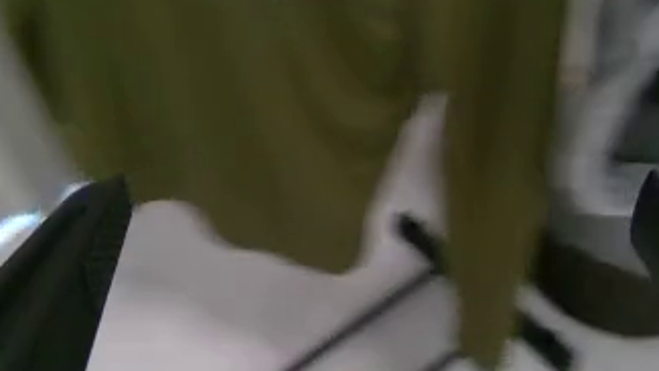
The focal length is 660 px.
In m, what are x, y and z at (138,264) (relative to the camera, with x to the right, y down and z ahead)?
(-0.346, 0.145, 1.191)

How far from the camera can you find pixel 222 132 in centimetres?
56.0

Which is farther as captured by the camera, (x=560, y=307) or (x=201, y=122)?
(x=560, y=307)

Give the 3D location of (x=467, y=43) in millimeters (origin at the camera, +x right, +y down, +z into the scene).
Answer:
(90, -92, 431)

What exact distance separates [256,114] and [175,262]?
2.382 ft

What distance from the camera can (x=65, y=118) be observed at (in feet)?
1.94

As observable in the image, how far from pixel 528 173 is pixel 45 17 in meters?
0.39

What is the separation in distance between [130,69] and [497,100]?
295mm

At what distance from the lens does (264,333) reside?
1075 millimetres

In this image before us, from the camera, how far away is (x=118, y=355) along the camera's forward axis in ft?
3.48

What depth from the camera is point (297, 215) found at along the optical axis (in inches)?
24.00

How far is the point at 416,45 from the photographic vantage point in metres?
0.45

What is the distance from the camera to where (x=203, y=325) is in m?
1.09

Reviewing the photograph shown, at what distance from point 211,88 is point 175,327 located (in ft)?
2.21

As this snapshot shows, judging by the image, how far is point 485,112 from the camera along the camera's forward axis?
46.8 centimetres

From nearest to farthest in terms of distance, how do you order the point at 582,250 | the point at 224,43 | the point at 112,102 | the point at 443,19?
1. the point at 443,19
2. the point at 224,43
3. the point at 112,102
4. the point at 582,250

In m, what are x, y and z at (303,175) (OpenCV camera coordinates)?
(-0.022, -0.008, 0.559)

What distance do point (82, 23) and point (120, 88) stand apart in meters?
0.07

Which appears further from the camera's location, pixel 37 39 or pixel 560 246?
pixel 560 246

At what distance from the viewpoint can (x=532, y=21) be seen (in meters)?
0.41

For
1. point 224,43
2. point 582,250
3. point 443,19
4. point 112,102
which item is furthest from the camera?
point 582,250

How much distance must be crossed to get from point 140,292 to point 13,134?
0.35 meters
